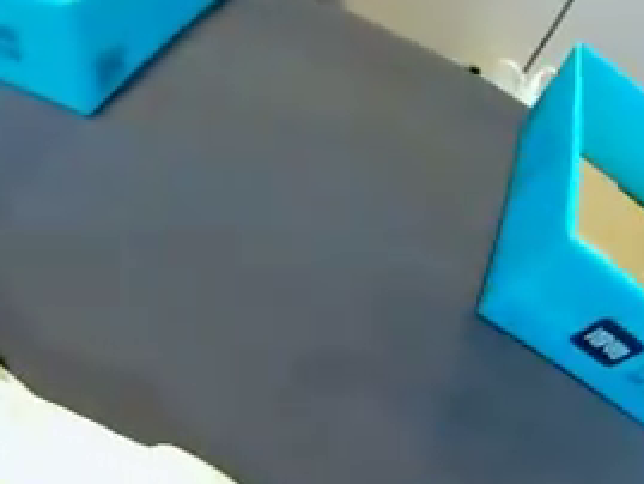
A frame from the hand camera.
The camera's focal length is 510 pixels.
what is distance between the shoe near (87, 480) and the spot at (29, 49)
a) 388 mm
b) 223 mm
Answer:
a
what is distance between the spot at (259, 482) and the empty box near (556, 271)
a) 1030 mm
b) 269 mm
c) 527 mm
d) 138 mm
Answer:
b
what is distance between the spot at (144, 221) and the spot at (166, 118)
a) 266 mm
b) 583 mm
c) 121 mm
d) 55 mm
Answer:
c
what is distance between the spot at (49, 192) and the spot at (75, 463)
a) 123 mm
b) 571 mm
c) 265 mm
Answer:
c
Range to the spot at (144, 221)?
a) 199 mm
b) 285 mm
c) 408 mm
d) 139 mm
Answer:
c
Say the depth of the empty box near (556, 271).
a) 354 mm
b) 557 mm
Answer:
a
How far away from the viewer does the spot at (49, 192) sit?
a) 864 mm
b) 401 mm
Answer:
b
